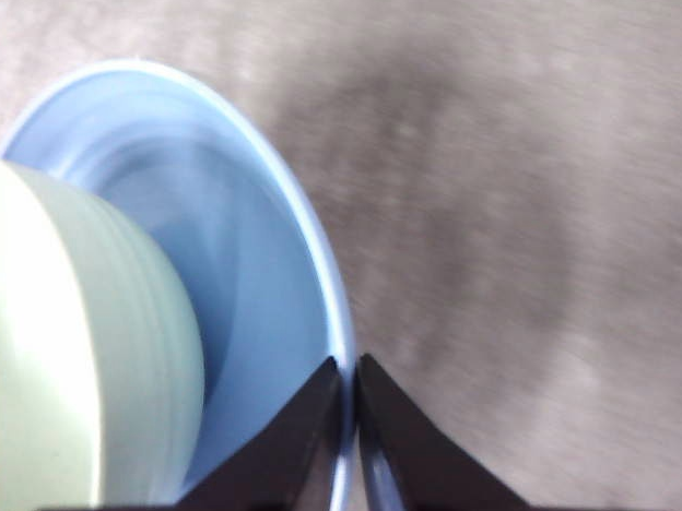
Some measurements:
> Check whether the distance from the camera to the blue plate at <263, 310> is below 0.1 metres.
no
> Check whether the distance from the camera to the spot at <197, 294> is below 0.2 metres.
yes
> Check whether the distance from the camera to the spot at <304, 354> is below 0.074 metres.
no
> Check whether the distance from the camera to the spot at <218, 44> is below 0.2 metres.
no
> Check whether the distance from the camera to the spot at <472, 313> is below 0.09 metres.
no
